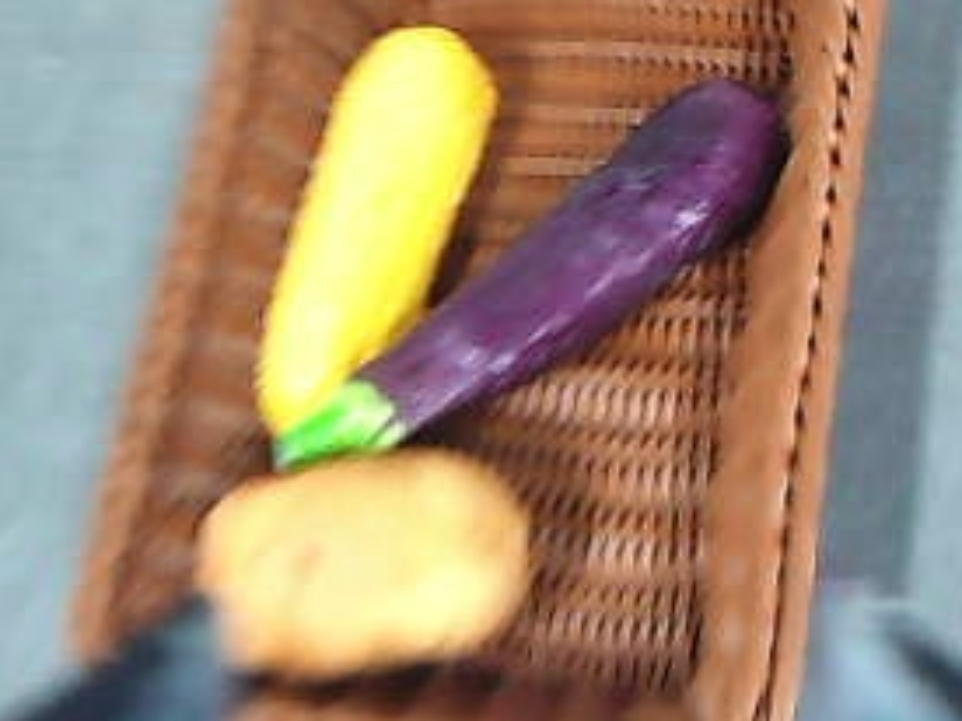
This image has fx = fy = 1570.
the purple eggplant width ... 4 cm
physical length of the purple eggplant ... 14 cm
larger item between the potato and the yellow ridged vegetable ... The yellow ridged vegetable
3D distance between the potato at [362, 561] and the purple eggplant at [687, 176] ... 14 cm
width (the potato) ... 5 cm
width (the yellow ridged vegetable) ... 4 cm
